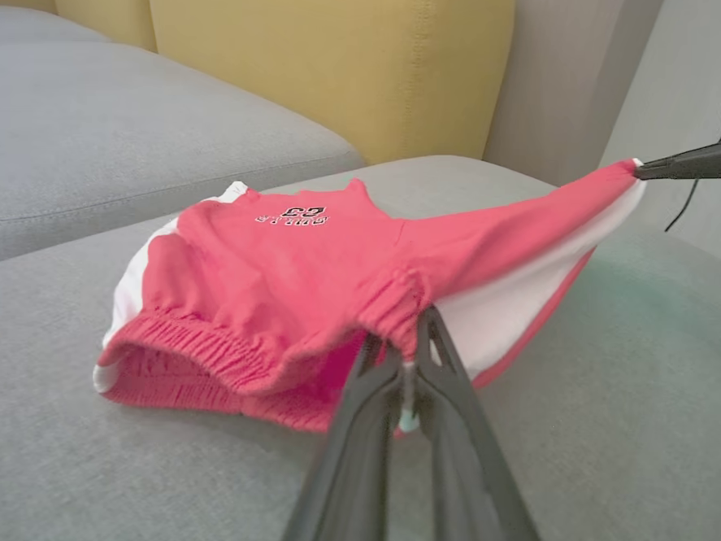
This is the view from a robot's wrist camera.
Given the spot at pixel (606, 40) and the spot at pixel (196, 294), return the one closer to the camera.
spot at pixel (196, 294)
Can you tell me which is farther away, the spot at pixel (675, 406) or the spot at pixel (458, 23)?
spot at pixel (458, 23)
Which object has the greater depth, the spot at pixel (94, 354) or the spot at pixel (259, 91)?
spot at pixel (259, 91)
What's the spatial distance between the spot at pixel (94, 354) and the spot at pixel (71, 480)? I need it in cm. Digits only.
7.3
